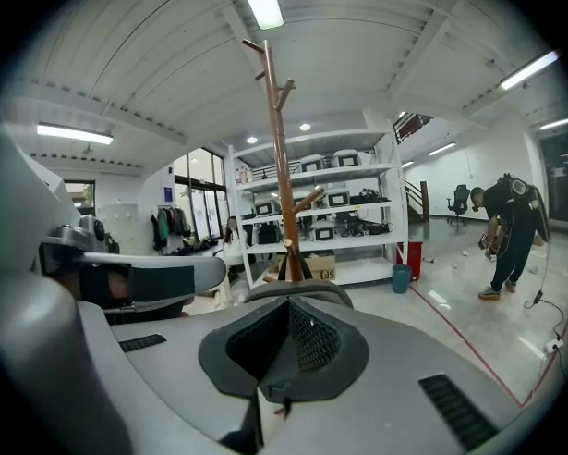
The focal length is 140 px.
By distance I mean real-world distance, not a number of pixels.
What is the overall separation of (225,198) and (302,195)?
655.1cm

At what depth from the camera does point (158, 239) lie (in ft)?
9.619

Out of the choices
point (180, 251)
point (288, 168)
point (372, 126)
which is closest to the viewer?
point (288, 168)

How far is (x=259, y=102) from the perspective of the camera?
176.6 centimetres

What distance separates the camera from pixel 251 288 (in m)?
1.709

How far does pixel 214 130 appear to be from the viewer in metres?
2.101

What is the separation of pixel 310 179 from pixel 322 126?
153.9 centimetres

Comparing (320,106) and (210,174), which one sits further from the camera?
(210,174)

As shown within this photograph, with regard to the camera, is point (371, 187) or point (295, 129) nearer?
point (371, 187)

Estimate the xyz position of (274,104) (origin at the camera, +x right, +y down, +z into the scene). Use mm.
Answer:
(-27, -334, 307)

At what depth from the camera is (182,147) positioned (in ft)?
7.172

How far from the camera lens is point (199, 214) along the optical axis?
200.52 inches

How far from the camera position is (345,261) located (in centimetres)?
197.3

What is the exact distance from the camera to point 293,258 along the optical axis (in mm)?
333

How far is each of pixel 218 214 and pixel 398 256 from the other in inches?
266.91

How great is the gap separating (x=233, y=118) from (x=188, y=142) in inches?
40.24

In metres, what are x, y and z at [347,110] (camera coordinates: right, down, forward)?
(1.062, -1.990, 1.829)

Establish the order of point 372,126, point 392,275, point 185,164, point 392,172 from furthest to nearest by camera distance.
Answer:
point 185,164 > point 372,126 > point 392,172 > point 392,275

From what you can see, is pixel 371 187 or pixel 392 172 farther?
pixel 371 187

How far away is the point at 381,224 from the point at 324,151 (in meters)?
1.277

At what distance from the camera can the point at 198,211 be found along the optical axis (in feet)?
16.605

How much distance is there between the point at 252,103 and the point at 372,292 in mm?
3155

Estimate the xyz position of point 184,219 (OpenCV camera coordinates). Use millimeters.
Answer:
(-2938, -239, 3627)
